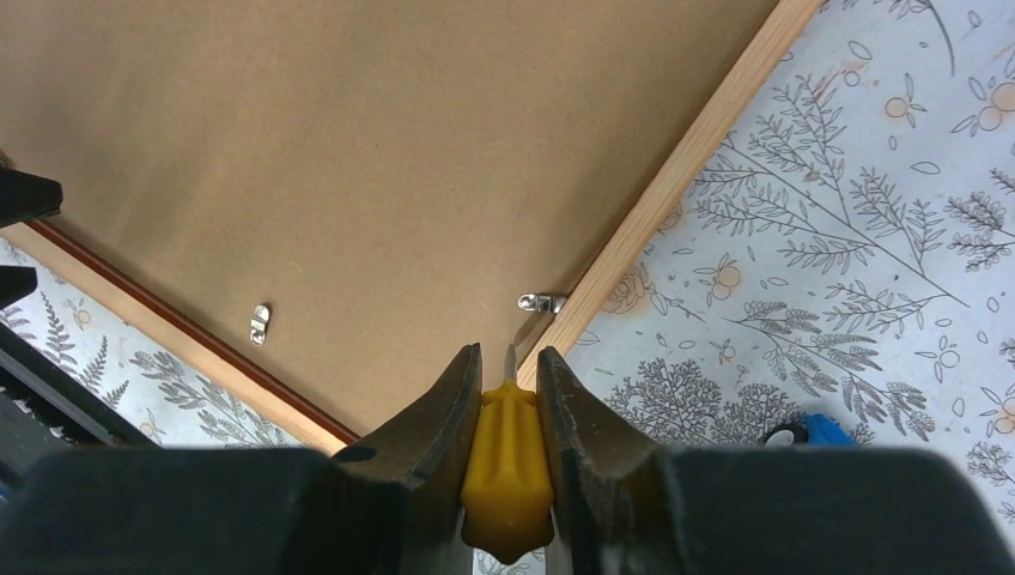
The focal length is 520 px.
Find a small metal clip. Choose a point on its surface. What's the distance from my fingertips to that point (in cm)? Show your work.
Where the fingertips would meet: at (509, 357), depth ≈ 14.9 cm
Small metal clip: at (534, 302), depth ≈ 24.8 cm
Forward = object depth - fingertip depth = 24.8 - 14.9 = 9.9 cm
Right of the fingertips ≈ 1.1 cm
Down from the fingertips ≈ -1.4 cm
Total distance = sqrt(forward^2 + right^2 + down^2) = sqrt(9.9^2 + 1.1^2 + (-1.4)^2) = 10.1 cm
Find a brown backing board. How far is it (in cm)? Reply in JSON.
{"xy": [375, 167], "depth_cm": 24.3}
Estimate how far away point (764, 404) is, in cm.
25.0
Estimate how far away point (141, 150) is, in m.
0.256
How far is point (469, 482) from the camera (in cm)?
8.2
